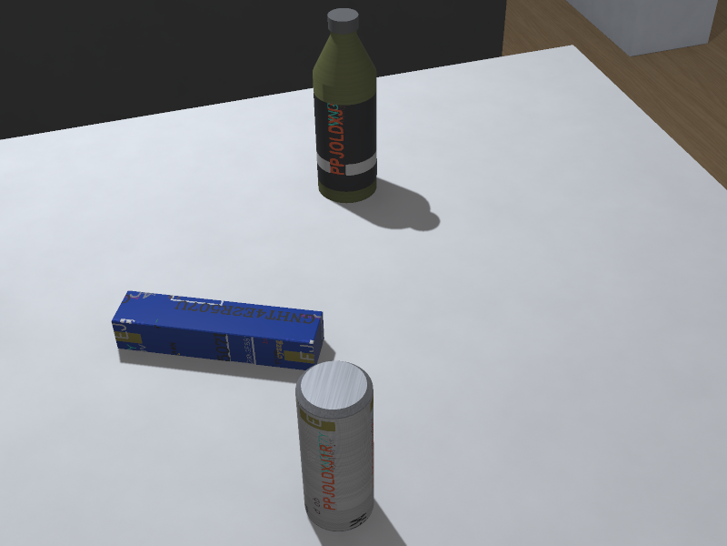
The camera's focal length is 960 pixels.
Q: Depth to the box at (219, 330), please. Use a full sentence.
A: As far as I can tell, the box at (219, 330) is 0.835 m from the camera.
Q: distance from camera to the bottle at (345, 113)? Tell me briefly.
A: The bottle at (345, 113) sits 0.966 m from the camera.
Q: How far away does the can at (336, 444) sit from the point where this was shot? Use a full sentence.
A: Seen from the camera, the can at (336, 444) lies at a depth of 0.649 m.
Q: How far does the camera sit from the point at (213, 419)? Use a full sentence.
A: The distance from the camera to the point at (213, 419) is 0.804 m.
